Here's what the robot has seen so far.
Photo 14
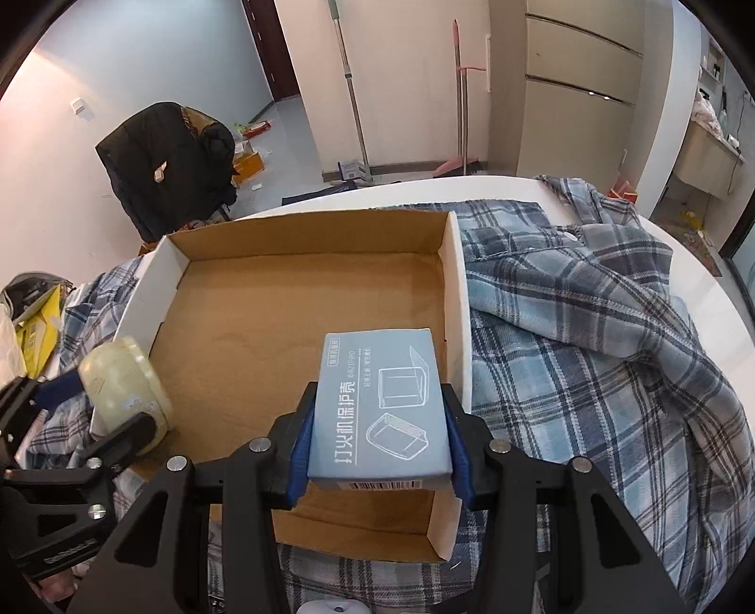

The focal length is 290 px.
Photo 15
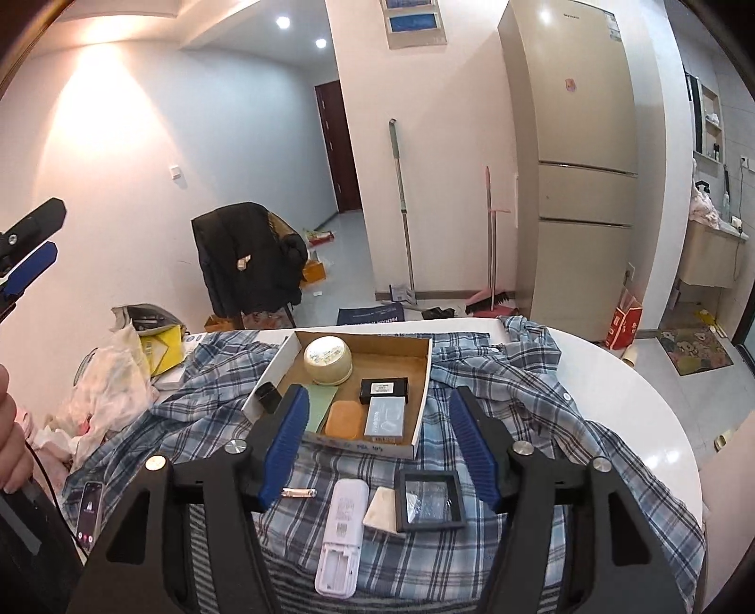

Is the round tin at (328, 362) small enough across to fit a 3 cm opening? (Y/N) N
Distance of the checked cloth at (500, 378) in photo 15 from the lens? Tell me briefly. 34.7 cm or so.
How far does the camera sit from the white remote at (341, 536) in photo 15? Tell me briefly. It's 22.4 cm away.
